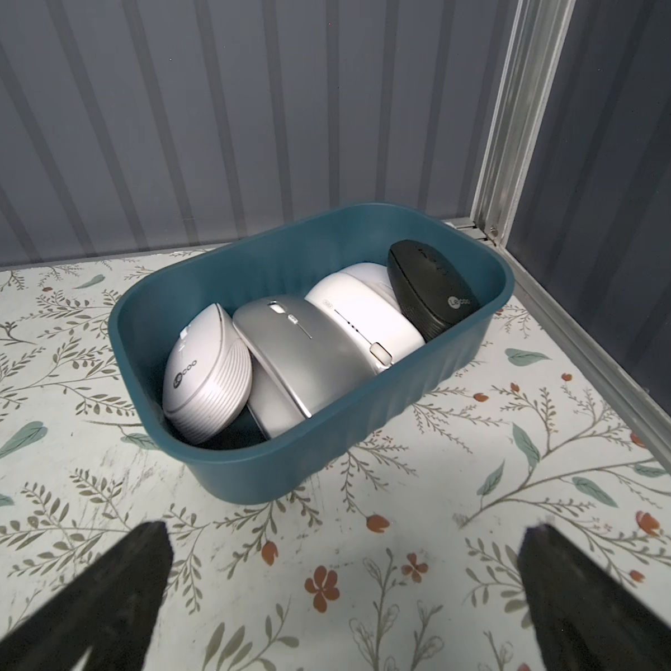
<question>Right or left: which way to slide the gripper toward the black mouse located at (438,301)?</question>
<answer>Right</answer>
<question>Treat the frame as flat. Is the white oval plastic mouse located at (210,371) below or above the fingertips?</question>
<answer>Above</answer>
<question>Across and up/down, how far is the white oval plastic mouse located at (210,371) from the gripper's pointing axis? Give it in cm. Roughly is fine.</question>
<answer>Left 8 cm and down 3 cm</answer>
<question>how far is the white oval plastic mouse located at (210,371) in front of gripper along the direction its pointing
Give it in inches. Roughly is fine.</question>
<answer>5 in</answer>
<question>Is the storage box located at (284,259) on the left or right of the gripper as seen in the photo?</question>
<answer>Left</answer>
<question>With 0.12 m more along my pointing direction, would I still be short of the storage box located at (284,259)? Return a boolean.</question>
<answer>True</answer>
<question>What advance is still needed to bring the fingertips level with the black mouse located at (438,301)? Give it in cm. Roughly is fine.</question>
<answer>18 cm</answer>
